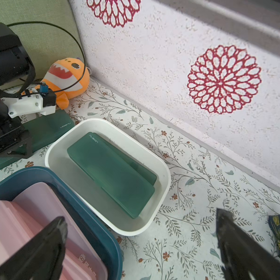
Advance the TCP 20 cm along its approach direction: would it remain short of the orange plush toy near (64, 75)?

yes

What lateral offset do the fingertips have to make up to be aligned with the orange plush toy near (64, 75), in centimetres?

left: 21.5 cm

